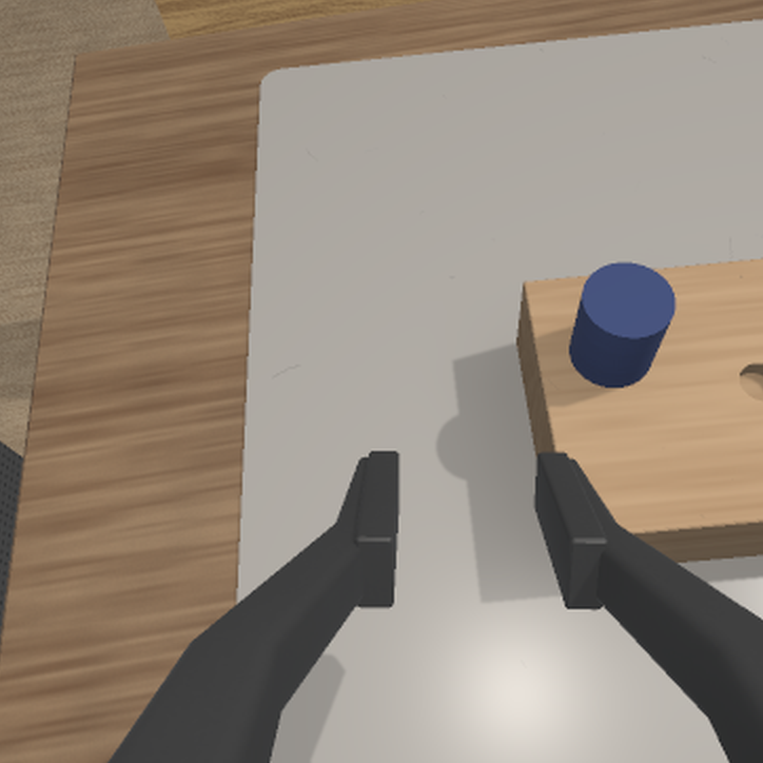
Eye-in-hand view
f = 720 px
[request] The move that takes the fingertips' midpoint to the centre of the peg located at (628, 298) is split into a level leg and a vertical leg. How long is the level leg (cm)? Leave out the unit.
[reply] 7.9
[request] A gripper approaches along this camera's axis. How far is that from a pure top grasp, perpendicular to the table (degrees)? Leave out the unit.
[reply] 29
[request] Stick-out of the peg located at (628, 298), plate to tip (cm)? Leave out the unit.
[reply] 2.9
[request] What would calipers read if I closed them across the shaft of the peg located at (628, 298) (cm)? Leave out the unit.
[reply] 2.6
